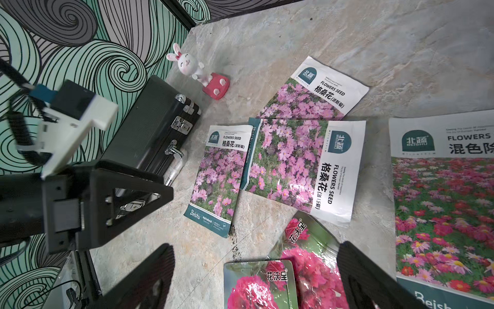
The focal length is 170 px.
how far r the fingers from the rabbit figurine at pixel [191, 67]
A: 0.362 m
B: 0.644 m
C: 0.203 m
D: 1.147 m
A: 0.362 m
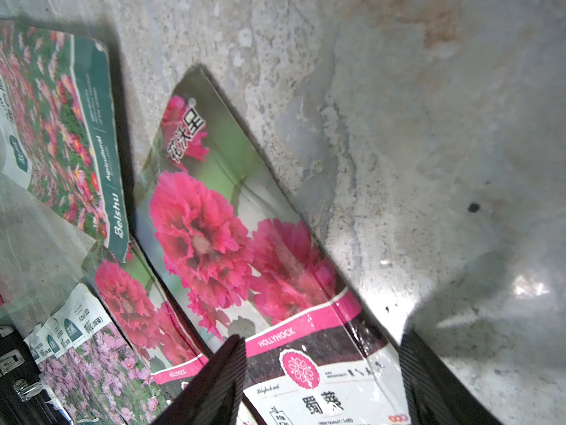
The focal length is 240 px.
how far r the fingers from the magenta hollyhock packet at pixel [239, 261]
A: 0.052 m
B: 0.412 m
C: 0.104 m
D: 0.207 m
A: 0.052 m
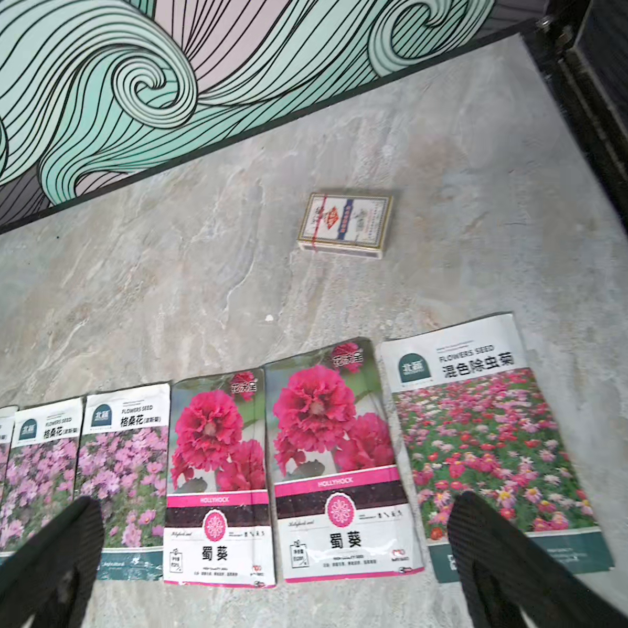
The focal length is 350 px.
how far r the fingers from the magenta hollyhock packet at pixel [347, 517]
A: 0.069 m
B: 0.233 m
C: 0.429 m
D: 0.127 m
B: 0.233 m
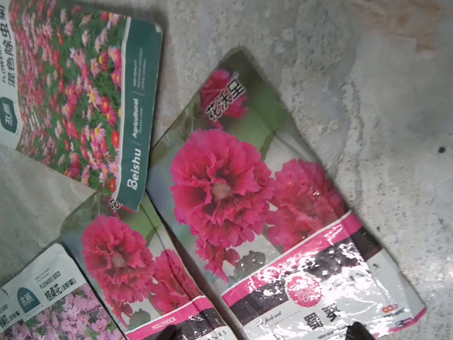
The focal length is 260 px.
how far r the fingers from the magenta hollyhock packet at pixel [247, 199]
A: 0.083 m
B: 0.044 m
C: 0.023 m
A: 0.083 m
